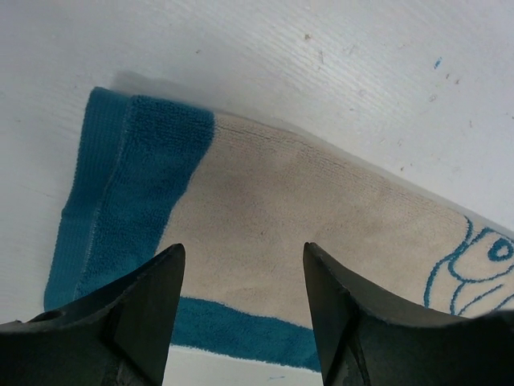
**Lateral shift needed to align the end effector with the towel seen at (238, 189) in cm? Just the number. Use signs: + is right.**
-0.6

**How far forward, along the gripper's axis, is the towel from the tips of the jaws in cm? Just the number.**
4.8

